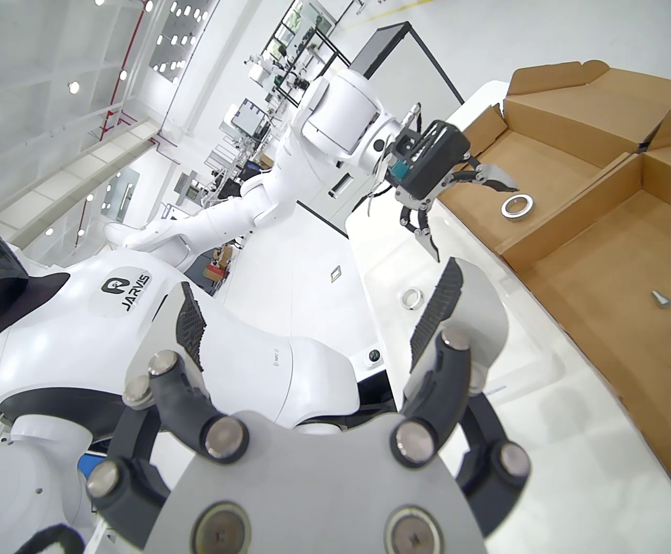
Which of these two is further from the camera: the point at (65, 258), the point at (516, 142)? Reply in plain English.
The point at (65, 258) is more distant.
Q: distance between the point at (516, 142) and the point at (450, 348)? Reply in plain English.
roughly 64.4 cm
If I'm looking through this camera, how far away is the point at (460, 32)? Reply in plain English.
Maybe 227.4 cm.
how far between the point at (496, 321) and the point at (553, 137)
Reply in plain English.
Close to 56.8 cm.
For my depth test, please say which of the point at (581, 310) and the point at (553, 137) is the farther object. Reply in plain English.
That would be the point at (553, 137).
What distance is the point at (496, 321) from the camera at? Reply in plain English.
7.5 cm from the camera.
How far into the scene is the point at (450, 348), counting from the camera? Reply in plain English.
Roughly 7.2 cm.
What distance separates the point at (581, 310) from the point at (65, 258)? Reply in plain English.
I'd say 732.5 cm.
